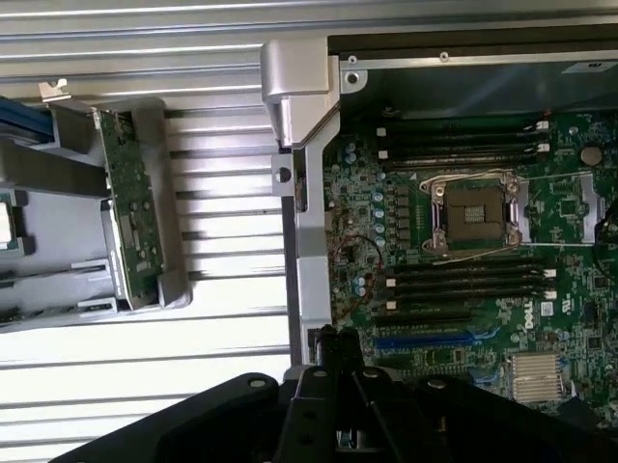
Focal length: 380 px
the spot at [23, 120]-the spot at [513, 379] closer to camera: The spot at [23, 120].
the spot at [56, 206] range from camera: 36.0 cm.
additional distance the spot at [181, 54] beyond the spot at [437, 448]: 29.5 cm.
